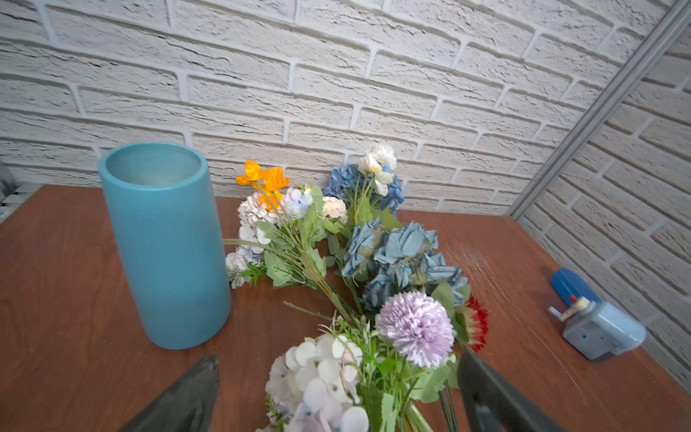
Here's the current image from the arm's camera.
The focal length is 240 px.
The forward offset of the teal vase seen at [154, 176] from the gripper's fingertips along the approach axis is 152 mm.
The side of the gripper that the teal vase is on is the left.
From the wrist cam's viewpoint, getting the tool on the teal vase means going up.
